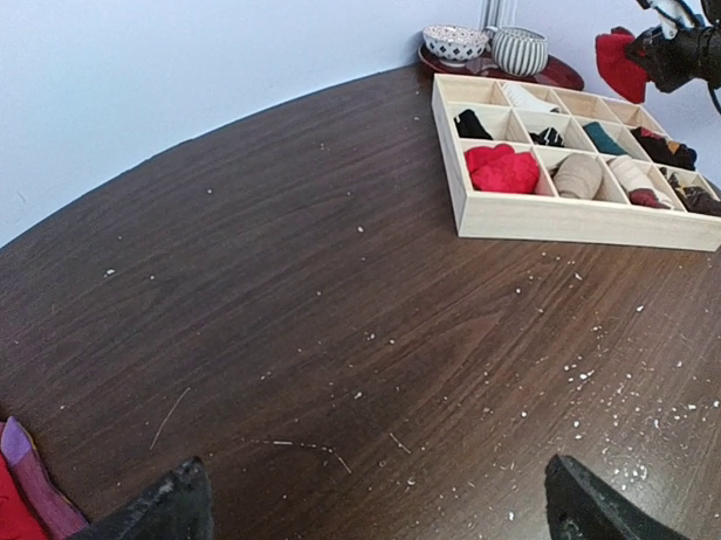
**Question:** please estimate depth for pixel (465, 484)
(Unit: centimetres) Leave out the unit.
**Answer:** 21.7

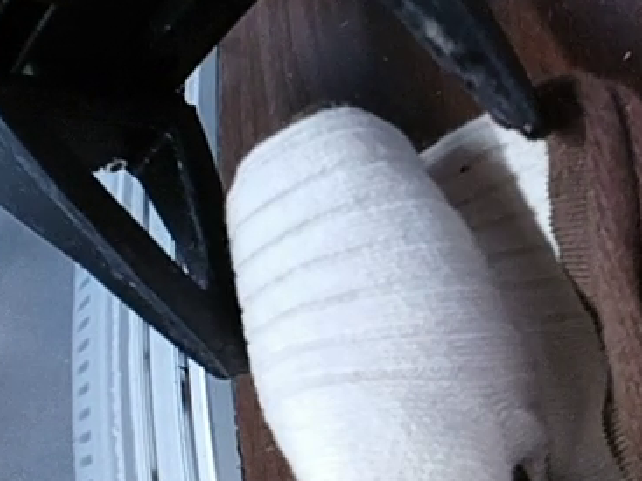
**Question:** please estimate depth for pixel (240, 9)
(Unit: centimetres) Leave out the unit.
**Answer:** 13.5

